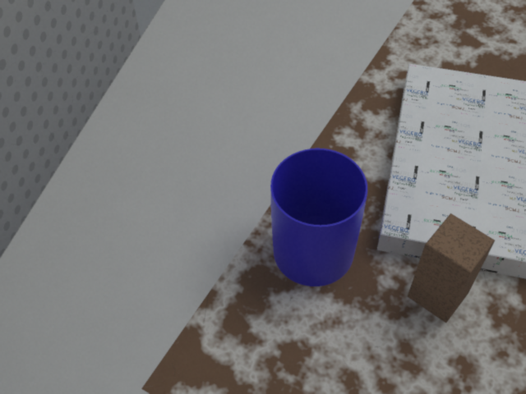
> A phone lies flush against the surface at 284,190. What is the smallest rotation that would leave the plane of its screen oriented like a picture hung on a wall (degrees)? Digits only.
1
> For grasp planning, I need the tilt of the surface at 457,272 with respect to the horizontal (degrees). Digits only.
90
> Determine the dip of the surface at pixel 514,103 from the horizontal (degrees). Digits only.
0
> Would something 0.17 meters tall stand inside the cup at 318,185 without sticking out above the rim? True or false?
false
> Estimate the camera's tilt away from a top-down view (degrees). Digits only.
35
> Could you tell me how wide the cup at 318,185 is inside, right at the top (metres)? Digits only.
0.07
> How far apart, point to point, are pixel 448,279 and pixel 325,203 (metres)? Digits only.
0.13
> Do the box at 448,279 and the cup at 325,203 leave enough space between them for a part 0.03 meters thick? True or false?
true
